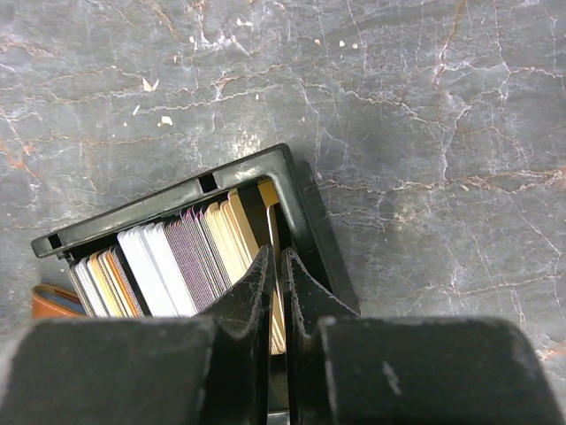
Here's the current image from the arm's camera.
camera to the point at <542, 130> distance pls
172 millimeters

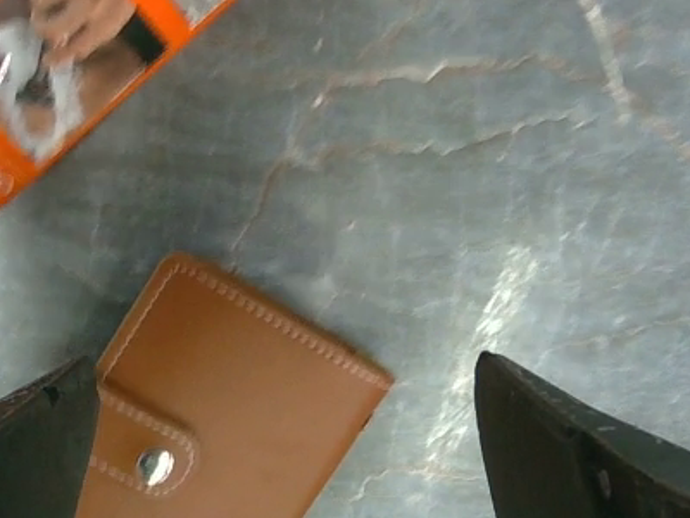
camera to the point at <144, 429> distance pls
180 millimeters

